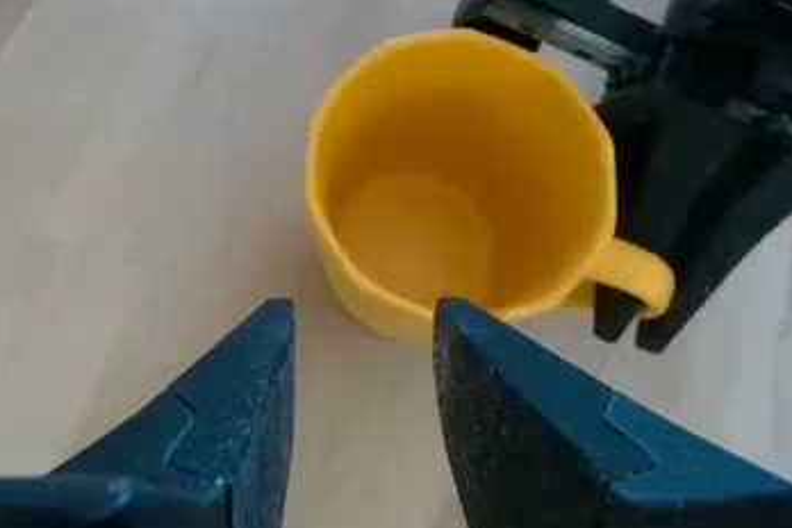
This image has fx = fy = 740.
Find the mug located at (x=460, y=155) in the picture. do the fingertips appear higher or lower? lower
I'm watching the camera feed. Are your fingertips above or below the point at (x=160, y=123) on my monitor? below
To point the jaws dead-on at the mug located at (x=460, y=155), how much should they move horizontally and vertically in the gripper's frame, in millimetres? right: 51, down: 24
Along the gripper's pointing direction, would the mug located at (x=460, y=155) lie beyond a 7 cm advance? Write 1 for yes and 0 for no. 1
